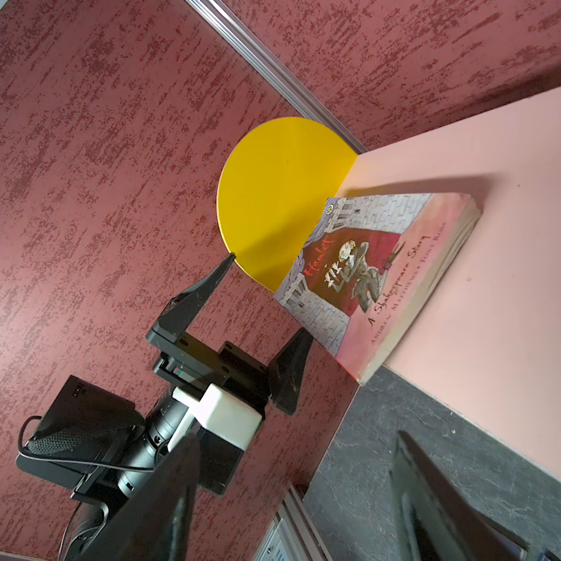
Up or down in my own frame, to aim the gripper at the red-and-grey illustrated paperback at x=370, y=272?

Down.

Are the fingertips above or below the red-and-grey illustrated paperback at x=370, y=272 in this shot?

Below.

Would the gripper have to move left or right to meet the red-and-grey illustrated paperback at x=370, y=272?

Right.

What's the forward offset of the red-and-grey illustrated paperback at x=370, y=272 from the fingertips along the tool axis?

165 millimetres.

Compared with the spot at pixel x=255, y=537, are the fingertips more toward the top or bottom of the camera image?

Top.

